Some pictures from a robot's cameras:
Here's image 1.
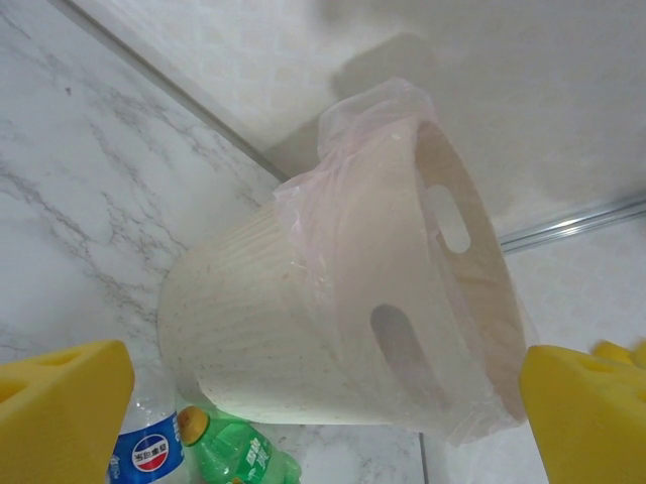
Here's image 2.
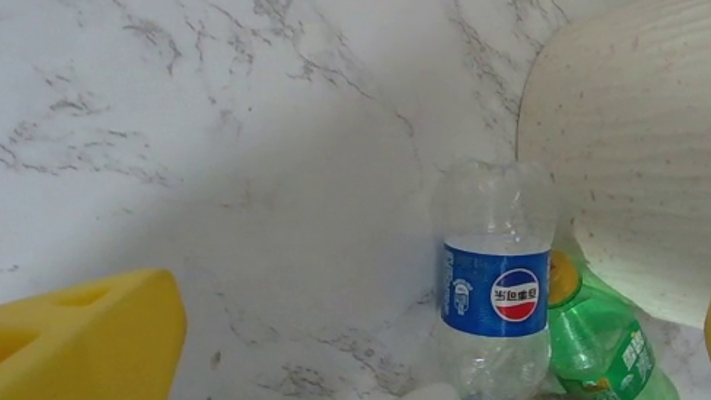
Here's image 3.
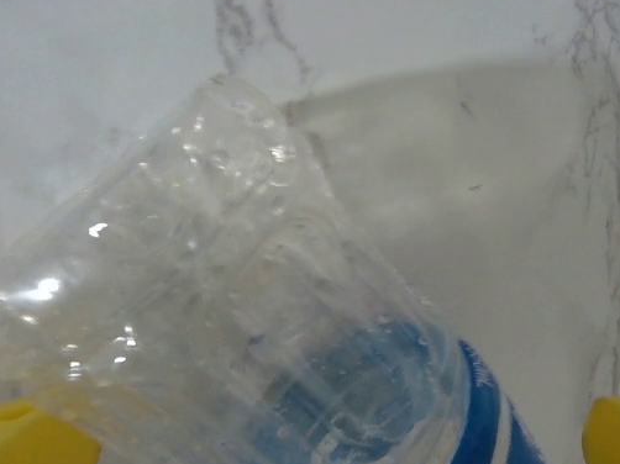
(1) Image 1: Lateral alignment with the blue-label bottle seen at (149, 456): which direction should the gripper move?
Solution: Left
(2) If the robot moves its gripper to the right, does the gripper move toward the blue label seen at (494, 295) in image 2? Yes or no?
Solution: Yes
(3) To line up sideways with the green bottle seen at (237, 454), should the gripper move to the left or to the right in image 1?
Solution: Left
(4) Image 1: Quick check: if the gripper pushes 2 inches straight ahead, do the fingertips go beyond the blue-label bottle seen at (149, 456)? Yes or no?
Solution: No
